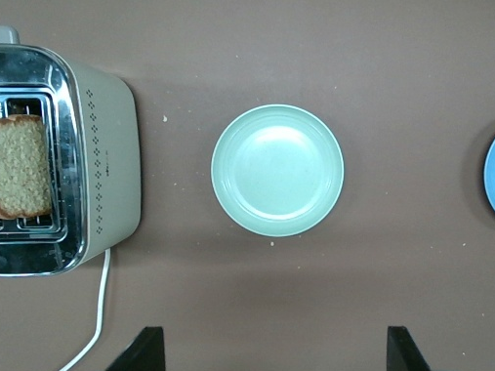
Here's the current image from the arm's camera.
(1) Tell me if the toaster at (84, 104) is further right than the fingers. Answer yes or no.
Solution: No
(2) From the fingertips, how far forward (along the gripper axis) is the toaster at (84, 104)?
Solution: 26 cm
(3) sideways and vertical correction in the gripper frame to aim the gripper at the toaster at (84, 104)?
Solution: 23 cm left, 14 cm up
